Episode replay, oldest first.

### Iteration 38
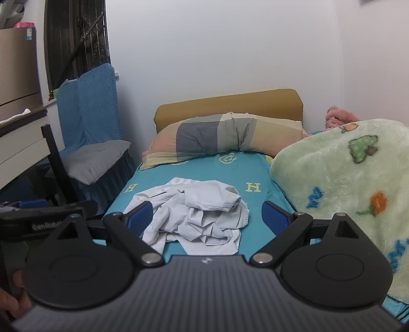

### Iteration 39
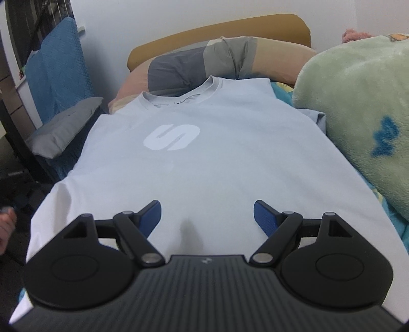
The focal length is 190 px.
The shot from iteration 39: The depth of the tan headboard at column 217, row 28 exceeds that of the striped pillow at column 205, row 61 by 8 inches.
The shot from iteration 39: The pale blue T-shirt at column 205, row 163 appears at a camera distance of 10 inches.
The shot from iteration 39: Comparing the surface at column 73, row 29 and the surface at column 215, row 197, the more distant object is the surface at column 73, row 29.
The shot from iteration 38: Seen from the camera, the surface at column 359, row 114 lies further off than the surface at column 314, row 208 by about 18 inches.
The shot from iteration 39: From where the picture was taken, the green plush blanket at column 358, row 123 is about 7 inches away.
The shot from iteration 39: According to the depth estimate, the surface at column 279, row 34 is 25 inches from the camera.
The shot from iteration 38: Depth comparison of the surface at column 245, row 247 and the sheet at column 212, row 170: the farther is the sheet at column 212, row 170.
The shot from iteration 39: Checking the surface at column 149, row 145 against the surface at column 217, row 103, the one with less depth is the surface at column 149, row 145.
